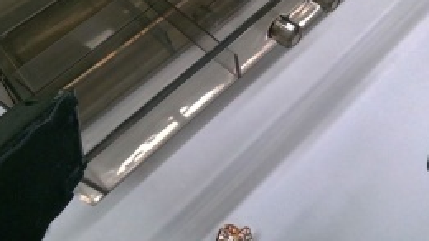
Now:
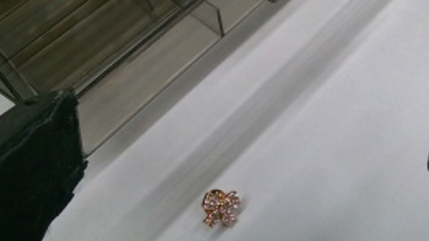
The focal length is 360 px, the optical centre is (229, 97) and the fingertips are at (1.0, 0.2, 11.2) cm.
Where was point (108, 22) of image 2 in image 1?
[130, 54]
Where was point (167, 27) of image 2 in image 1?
[191, 72]
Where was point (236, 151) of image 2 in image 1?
[250, 186]
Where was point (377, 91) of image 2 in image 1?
[386, 131]
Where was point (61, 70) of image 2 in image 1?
[83, 97]
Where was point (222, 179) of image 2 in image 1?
[235, 213]
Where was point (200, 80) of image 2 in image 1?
[215, 114]
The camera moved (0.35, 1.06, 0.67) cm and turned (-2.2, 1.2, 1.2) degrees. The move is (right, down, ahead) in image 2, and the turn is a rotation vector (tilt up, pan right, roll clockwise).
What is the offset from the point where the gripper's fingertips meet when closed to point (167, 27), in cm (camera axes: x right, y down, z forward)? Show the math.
Same point in image 1: (191, 72)
Lens distortion: small
Without the rotation = (191, 72) rotated by (2.2, -1.2, -1.2) degrees = (183, 59)
Parallax in y = 59 - 27 = 32 px
Pixels from centre = 59 - 97 = -38 px
Depth = (focal length * move down - pixels from centre * move ahead) / parallax = (360 * 1.06 - (-38) * 0.67) / 32 = (381.6 - (-25.46)) / 32 = 407.06 / 32 = 12.7 cm
Right of the camera = (x - centre x) * depth / focal length = (167 - 229) * 12.7 / 360 = -2.2 cm
Down from the camera = (y - centre y) * depth / focal length = (27 - 97) * 12.7 / 360 = -2.5 cm
From the fingertips = (right, down, depth) - fingertips = (-2.2, -2.5, 12.7) - (1.0, 0.2, 11.2) = (-3.2, -2.7, 1.5) cm
Between the fingers? no
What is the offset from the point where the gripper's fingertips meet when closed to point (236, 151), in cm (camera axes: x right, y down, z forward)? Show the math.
Same point in image 1: (250, 186)
Lens distortion: small
Without the rotation = (250, 186) rotated by (2.2, -1.2, -1.2) degrees = (244, 171)
Parallax in y = 171 - 151 = 20 px
Pixels from centre = 171 - 97 = 74 px
Depth = (focal length * move down - pixels from centre * move ahead) / parallax = (360 * 1.06 - 74 * 0.67) / 20 = (381.6 - 49.58) / 20 = 332.02 / 20 = 16.6 cm
Right of the camera = (x - centre x) * depth / focal length = (236 - 229) * 16.6 / 360 = 0.3 cm
Down from the camera = (y - centre y) * depth / focal length = (151 - 97) * 16.6 / 360 = 2.5 cm
From the fingertips = (right, down, depth) - fingertips = (0.3, 2.5, 16.6) - (1.0, 0.2, 11.2) = (-0.7, 2.3, 5.4) cm
Between the fingers? no
